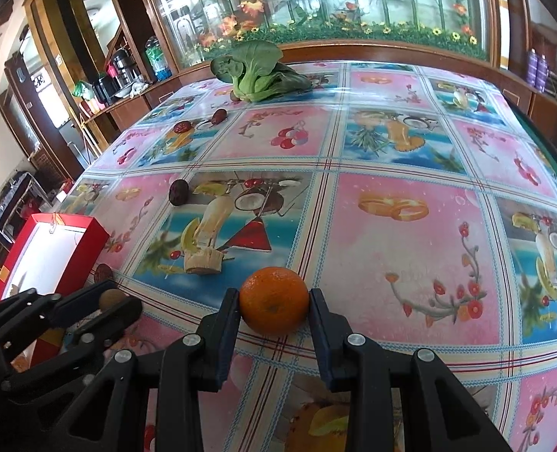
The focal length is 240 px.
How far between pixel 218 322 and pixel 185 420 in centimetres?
4.8

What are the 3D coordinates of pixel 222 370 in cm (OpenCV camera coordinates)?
(-1.9, 4.9, 6.8)

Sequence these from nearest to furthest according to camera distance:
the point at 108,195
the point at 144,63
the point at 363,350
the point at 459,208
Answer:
the point at 363,350
the point at 459,208
the point at 108,195
the point at 144,63

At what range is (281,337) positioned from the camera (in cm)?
11.7

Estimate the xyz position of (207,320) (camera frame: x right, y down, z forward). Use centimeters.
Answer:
(-2.9, 3.9, 8.9)

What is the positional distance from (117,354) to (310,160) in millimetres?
200

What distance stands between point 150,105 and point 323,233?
1.509 m

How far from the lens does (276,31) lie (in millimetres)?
898

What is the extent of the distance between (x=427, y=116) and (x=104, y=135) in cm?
222.4

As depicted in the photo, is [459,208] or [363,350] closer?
[363,350]

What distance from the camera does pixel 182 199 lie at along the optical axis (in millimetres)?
203

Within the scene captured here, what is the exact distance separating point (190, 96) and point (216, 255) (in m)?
0.485

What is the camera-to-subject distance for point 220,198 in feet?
0.651

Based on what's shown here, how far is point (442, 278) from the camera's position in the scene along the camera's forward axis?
116mm

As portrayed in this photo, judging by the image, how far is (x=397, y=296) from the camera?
11.7cm

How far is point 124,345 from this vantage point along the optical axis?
0.410 ft

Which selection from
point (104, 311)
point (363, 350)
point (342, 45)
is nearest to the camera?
point (363, 350)

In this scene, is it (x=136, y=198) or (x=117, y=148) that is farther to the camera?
(x=117, y=148)

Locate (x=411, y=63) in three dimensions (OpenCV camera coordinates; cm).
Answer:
(62.1, -76.7, 77.9)

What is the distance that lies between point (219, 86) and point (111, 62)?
1.627 metres

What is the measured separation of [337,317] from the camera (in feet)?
0.304

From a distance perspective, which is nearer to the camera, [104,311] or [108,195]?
[104,311]

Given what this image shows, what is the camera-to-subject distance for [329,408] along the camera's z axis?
87mm
